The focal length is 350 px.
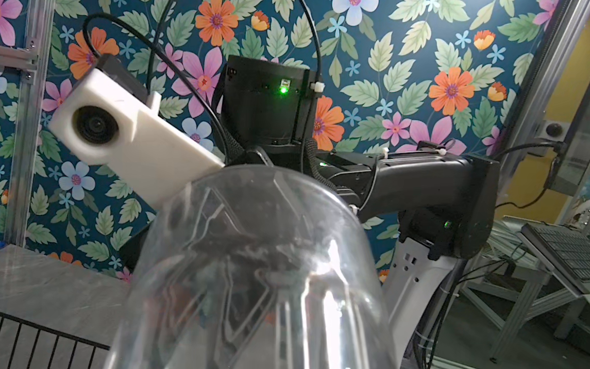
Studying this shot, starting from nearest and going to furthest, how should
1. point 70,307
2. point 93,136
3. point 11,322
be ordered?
point 93,136 < point 11,322 < point 70,307

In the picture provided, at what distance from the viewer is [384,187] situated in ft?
1.160

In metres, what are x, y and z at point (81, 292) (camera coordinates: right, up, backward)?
(-0.468, -0.222, -0.688)

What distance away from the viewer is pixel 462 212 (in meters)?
0.439

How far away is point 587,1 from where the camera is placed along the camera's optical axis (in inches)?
29.24

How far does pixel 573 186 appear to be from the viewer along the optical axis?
0.769 m

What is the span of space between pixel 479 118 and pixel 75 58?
0.886 metres

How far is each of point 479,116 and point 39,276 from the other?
101.0cm

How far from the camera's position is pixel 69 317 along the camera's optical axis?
609 mm

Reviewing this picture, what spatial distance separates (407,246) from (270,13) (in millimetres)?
518

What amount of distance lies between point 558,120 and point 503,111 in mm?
93

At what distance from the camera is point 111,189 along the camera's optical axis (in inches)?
29.88

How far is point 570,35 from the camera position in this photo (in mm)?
758

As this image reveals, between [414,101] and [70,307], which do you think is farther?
[414,101]

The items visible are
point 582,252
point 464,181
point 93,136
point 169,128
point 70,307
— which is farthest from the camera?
point 582,252

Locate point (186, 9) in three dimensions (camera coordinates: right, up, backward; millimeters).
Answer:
(-233, 346, -708)

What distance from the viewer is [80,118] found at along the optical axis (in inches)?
6.05

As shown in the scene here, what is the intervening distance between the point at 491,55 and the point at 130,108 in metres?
0.809

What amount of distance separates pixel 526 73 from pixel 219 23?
2.100ft

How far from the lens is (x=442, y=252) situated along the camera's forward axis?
0.449 m

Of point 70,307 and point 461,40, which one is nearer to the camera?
point 70,307

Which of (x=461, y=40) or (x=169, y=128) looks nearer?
(x=169, y=128)

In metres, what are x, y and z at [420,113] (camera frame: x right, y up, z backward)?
(0.261, 0.141, -0.801)
